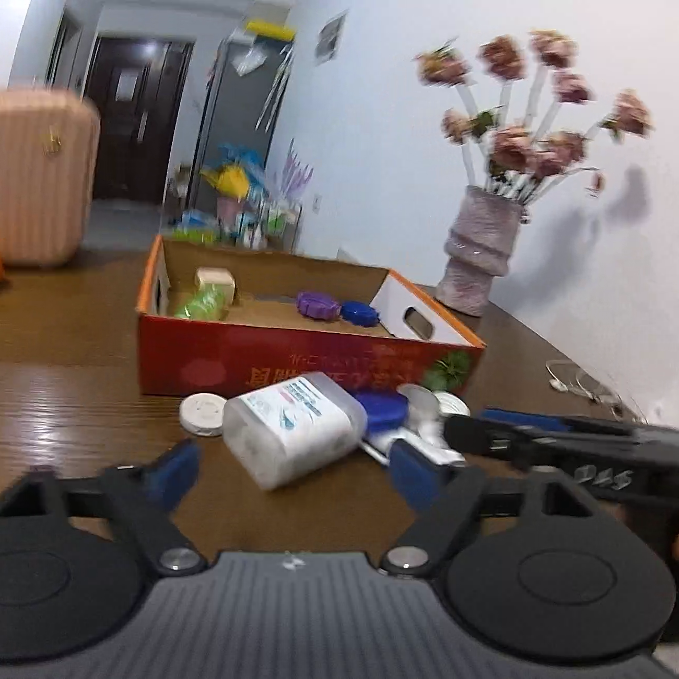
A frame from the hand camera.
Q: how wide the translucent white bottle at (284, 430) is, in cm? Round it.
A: about 7 cm
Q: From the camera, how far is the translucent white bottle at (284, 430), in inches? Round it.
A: about 9 in
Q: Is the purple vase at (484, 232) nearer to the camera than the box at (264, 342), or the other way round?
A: the box
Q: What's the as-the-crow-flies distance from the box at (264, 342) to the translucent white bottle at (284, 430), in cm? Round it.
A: about 8 cm
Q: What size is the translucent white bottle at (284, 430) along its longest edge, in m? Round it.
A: about 0.09 m
